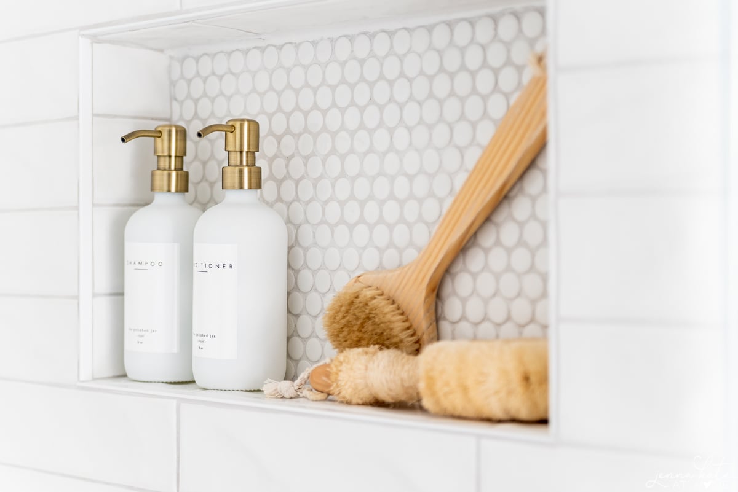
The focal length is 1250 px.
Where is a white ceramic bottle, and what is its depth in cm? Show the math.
Position in the image: (239, 276)
Opposite edges: (239, 388), (241, 118)
Span in the image = √((241 − 239)² + (388 − 118)²) = 270 px
Physical span ≈ 21.5 cm
Distance = focal length × physical span / span in the image = 1250 × 21.5 / 270 = 99.5 cm
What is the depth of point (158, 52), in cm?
111.2
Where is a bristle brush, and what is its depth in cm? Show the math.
Position in the image: (420, 278)
Opposite edges: (342, 349), (543, 69)
Span in the image = √((543 − 342)² + (349 − 69)²) = 345 px
Physical span ≈ 26.5 cm
Distance = focal length × physical span / span in the image = 1250 × 26.5 / 345 = 96.0 cm
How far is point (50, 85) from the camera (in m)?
1.078
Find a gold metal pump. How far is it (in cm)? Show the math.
Position in the image: (239, 152)
Opposite edges: (232, 119), (246, 188)
Span in the image = √((246 − 232)² + (188 − 119)²) = 70 px
Physical span ≈ 5.7 cm
Distance = focal length × physical span / span in the image = 1250 × 5.7 / 70 = 101.8 cm
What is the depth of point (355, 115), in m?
1.010
